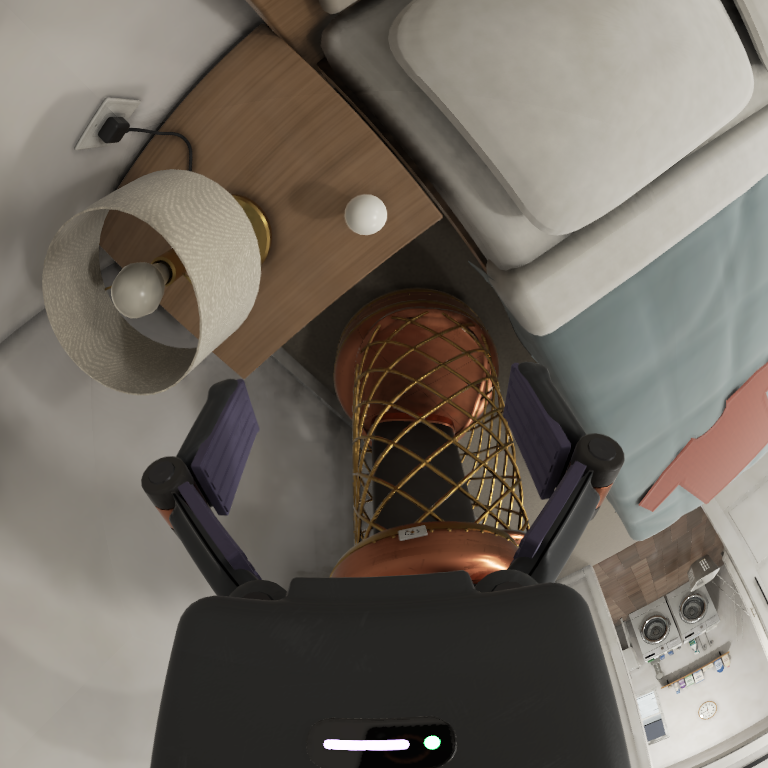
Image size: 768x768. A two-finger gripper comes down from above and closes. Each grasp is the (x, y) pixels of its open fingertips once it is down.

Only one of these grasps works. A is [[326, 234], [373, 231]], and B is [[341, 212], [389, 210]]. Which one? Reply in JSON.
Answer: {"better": "B", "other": "finger_hits_object"}

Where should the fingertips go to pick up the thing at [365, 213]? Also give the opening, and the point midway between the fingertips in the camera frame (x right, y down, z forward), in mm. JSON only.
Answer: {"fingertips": [[337, 211], [393, 215]], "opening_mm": 78, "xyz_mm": [-26, -239, 484]}

